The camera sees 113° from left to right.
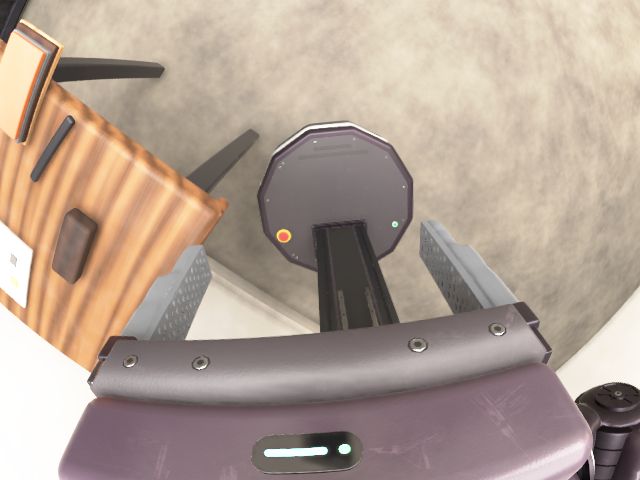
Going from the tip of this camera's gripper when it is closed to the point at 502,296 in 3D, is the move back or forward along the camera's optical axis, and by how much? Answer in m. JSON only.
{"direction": "back", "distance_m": 0.067}

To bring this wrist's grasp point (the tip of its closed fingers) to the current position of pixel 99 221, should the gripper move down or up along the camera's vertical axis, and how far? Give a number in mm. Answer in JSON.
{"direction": "up", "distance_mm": 34}

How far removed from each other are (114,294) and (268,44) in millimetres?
978

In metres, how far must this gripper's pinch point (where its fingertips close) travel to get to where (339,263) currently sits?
0.684

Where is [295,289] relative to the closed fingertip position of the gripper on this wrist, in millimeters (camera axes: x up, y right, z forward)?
(-224, -109, 1321)

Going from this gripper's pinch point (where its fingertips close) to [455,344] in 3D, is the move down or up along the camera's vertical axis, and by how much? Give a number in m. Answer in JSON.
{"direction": "down", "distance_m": 0.019}

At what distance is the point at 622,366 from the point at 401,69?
8.122 feet

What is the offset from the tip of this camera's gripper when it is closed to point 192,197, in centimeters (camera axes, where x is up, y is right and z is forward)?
(6.3, -17.1, 25.5)

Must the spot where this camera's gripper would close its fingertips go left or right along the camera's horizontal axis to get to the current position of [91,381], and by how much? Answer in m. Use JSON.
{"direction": "left", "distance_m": 0.065}

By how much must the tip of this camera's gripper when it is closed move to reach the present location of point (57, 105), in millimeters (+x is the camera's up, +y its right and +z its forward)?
(201, -379, 172)

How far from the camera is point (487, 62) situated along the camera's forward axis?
3.436 feet

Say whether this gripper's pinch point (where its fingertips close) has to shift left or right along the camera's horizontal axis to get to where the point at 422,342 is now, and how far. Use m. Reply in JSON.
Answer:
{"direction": "right", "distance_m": 0.027}

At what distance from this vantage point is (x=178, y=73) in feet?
3.411

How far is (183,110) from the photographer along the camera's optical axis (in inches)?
43.57

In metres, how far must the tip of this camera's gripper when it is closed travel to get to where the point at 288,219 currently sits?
0.892

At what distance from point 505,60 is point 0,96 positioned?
154.0 cm

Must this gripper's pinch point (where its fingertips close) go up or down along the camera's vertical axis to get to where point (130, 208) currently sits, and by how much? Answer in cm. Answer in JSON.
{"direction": "up", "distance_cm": 5.1}

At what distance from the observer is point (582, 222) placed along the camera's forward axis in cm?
138.4

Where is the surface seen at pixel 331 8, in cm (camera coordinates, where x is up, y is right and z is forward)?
(83.3, 4.1, 96.2)

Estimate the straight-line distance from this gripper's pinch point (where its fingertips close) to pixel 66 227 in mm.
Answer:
441
